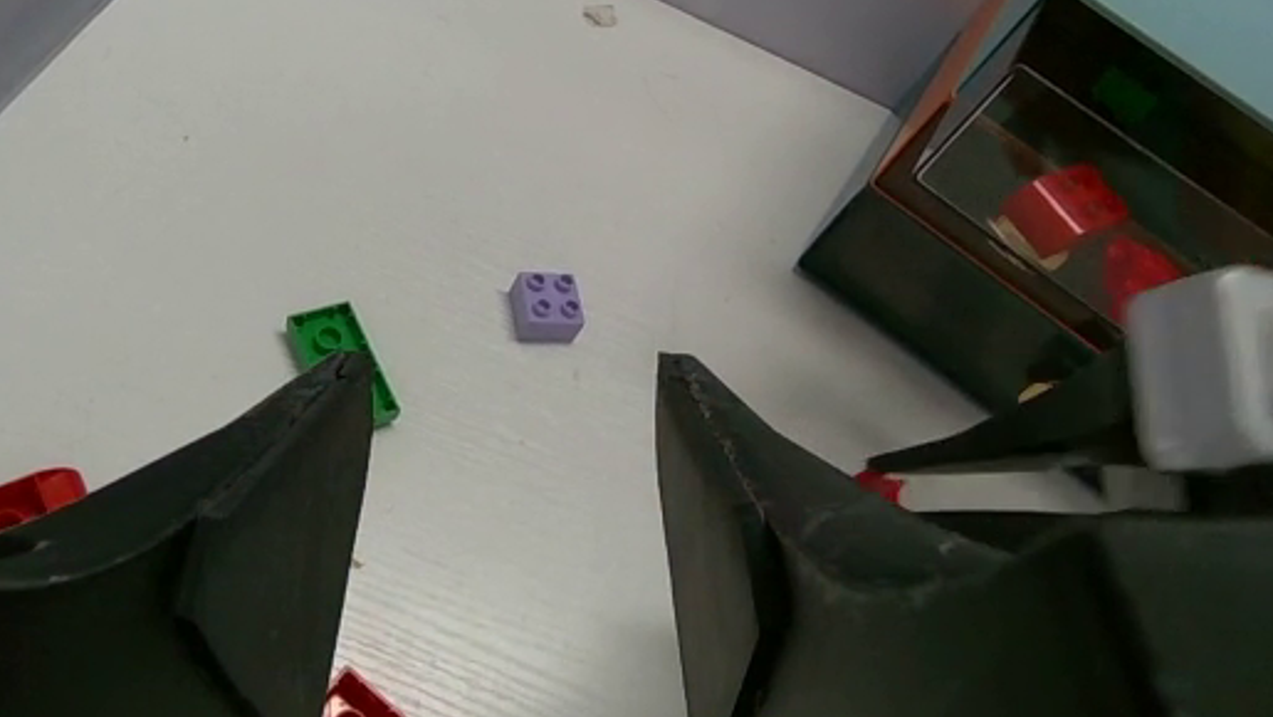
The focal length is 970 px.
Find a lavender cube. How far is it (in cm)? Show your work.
Position in the image: (549, 315)
Edge pixels: (512, 307), (582, 307)
Size in pixels = 582 − 512 = 70 px
Real size ≈ 3.6 cm
Distance = focal length × real size / size in pixels = 970 × 3.6 / 70 = 49.9 cm
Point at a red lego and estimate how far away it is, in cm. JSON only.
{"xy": [11, 503], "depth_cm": 36.6}
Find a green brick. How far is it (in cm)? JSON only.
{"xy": [325, 330], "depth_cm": 46.4}
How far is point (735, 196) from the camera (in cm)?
63.7
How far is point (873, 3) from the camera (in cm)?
70.1
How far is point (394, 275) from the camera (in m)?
0.509
